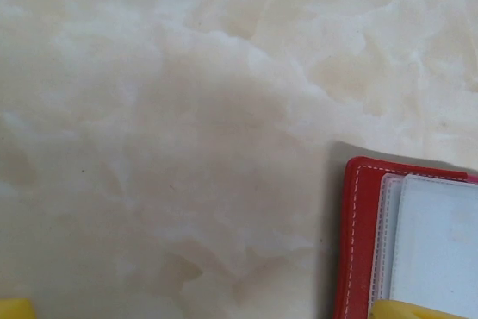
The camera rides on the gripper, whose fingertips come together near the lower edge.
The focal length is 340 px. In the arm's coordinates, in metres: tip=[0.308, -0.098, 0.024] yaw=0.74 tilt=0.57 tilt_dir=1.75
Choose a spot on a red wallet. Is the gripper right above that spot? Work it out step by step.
Red wallet: at (363, 174)
Going straight down, the gripper lands at: (186, 301)
Offset right in the picture: about 0.060 m
Offset up in the picture: about 0.040 m
Picture right, in the arm's axes = (cos(yaw), sin(yaw)) = (cos(0.74), sin(0.74)) = (0.738, 0.674)
Picture up, in the arm's axes = (-sin(yaw), cos(yaw)) = (-0.674, 0.738)
Move = offset right * picture right + offset up * picture up = 0.060 * (0.738, 0.674) + 0.040 * (-0.674, 0.738) = (0.017, 0.070) m
Goal = tip + move = (0.308, -0.098) + (0.017, 0.070) = (0.325, -0.028) m
Distance to move = sqrt(0.017^2 + 0.070^2) = 0.072 m
Lined up (within 0.02 m)? 0.072 >= 0.02, so no
